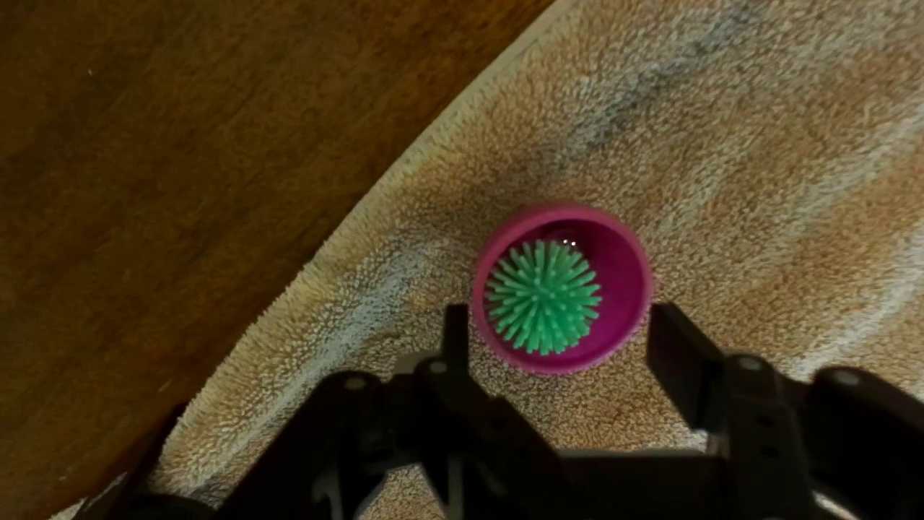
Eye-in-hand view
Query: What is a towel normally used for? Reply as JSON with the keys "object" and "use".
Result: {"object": "towel", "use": "drying things"}
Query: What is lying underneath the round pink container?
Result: A tan, fuzzy towel-like cloth is underneath the pink container.
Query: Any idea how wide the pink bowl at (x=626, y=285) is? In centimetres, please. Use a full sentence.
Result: Edge to edge, the pink bowl at (x=626, y=285) spans 5.9 centimetres.
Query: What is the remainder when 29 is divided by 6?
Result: The remainder is 5, because 6 times 4 is 24 and 29 minus 24 is 5.
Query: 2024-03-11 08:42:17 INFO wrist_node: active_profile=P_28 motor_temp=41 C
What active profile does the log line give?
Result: P_28
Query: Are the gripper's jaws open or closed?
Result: Open
